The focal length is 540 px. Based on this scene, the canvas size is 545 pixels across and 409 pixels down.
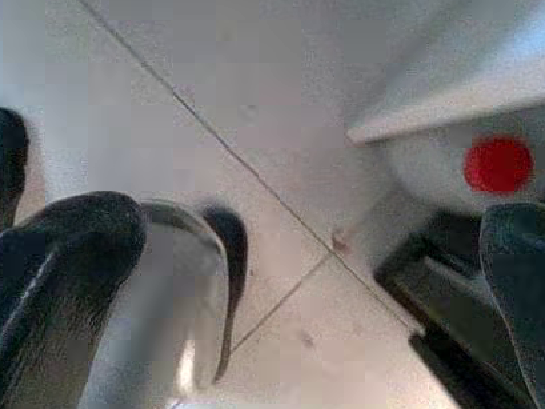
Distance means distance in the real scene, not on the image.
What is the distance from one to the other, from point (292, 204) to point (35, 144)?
0.303 m

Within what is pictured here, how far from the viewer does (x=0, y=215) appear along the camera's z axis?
560mm

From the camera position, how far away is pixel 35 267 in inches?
2.68

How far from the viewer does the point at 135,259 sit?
0.338ft

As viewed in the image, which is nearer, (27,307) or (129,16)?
(27,307)

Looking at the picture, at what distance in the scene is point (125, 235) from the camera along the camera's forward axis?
0.312ft

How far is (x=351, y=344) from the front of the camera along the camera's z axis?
64.4 centimetres

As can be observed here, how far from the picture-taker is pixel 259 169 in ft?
2.012

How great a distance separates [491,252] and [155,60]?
554 mm

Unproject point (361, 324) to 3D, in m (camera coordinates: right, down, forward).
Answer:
(0.103, 0.138, 0.640)

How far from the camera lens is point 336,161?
2.013ft

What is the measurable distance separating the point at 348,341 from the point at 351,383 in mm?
50

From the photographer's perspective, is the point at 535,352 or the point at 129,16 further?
the point at 129,16

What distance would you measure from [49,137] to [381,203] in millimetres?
387

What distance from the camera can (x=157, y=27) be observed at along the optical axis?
23.34 inches

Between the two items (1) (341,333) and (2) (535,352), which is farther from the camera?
(1) (341,333)

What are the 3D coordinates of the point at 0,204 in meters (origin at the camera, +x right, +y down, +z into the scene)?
(-0.285, 0.000, 0.559)

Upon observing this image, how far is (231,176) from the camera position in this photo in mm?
615

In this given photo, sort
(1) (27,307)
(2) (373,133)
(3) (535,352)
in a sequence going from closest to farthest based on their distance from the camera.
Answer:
(1) (27,307), (3) (535,352), (2) (373,133)

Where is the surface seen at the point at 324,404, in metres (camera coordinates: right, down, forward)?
(0.060, 0.233, 0.653)

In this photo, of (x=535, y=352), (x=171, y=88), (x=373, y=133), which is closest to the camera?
(x=535, y=352)

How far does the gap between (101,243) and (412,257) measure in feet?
1.756

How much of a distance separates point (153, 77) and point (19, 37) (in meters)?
0.161
